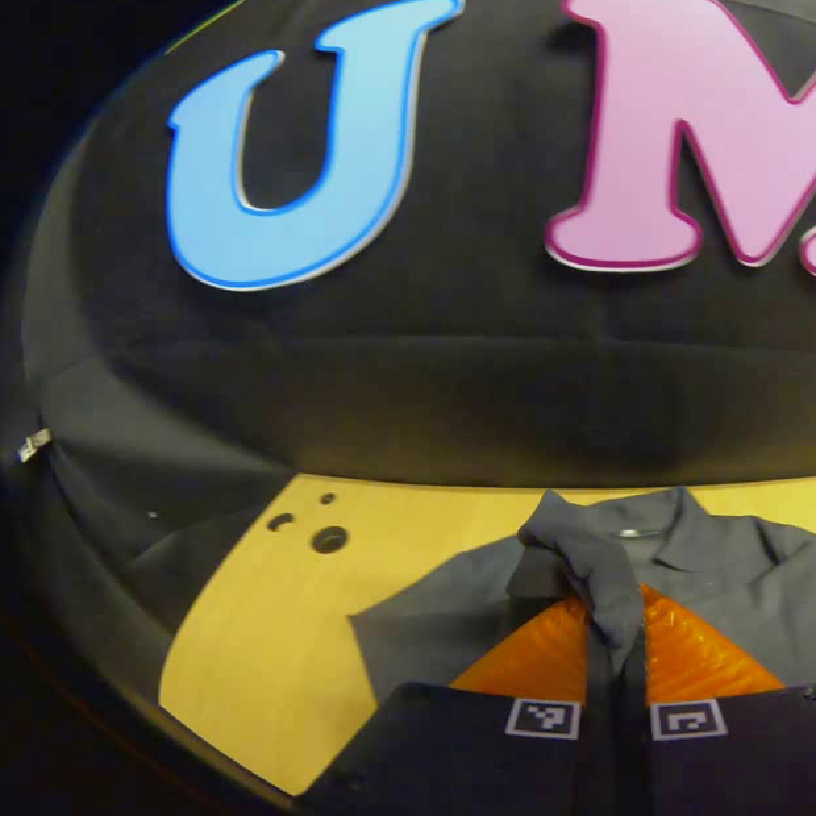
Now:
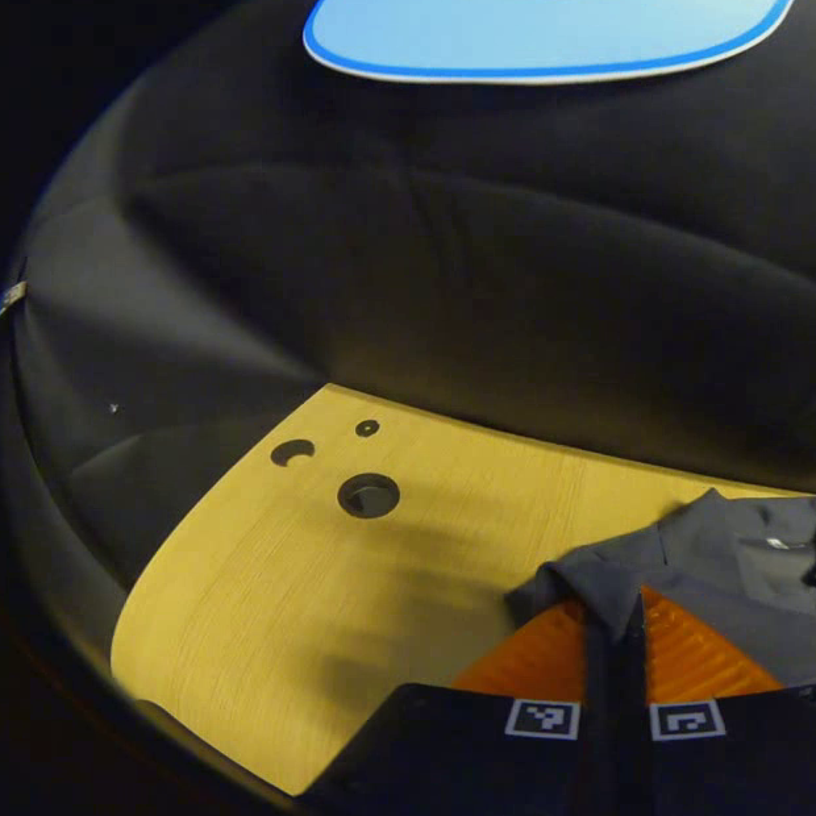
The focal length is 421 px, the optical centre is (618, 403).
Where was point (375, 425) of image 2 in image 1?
[333, 496]
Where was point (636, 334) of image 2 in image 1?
[440, 404]
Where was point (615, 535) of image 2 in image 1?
[491, 544]
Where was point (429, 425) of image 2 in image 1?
[368, 490]
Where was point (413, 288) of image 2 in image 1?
[314, 405]
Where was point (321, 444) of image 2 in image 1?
[298, 516]
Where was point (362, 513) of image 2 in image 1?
[328, 554]
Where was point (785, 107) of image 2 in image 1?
[433, 236]
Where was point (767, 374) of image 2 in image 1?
[538, 407]
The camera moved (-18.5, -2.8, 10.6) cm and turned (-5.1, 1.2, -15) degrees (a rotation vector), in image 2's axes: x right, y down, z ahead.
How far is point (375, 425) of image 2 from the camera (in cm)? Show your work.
Same point in image 1: (333, 496)
Lens distortion: too large to triangulate
Estimated depth ≈ 37.5 cm
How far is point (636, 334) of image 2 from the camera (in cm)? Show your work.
Same point in image 1: (440, 404)
Lens distortion: too large to triangulate
Estimated depth ≈ 27.4 cm
